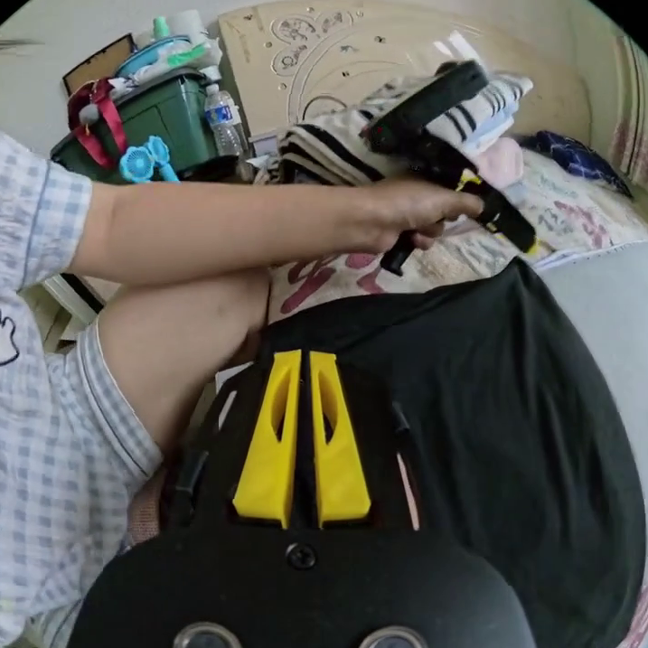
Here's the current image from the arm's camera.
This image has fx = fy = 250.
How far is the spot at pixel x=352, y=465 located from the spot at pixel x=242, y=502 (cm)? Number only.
3.2
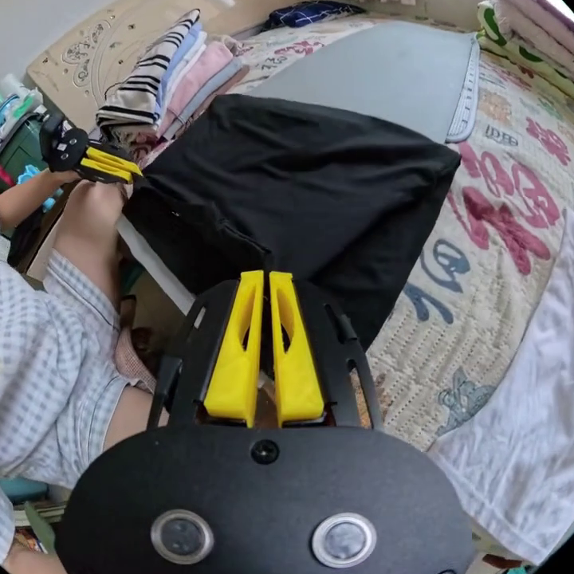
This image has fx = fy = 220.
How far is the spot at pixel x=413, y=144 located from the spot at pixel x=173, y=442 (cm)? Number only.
32.8
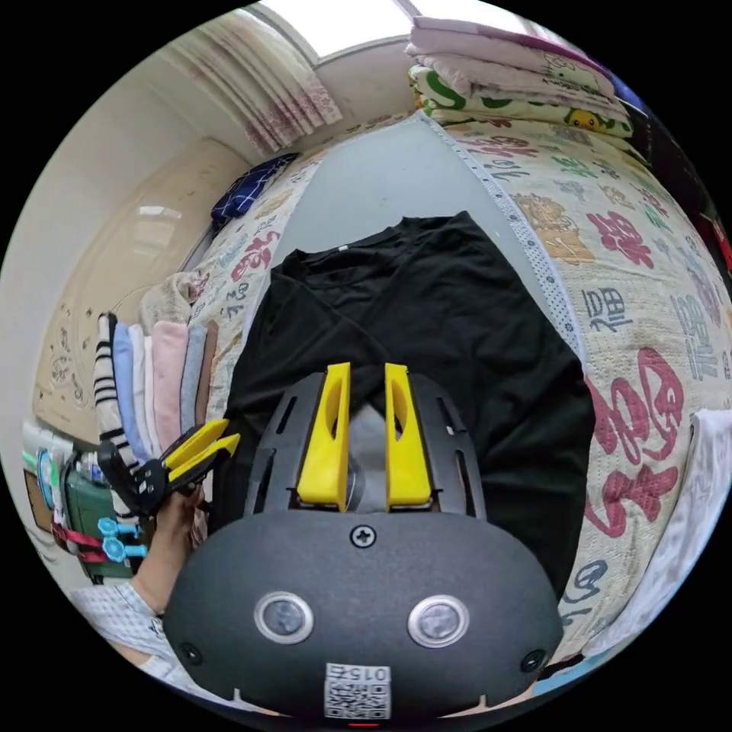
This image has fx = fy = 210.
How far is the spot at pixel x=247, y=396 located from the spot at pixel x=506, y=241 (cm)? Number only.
38.0
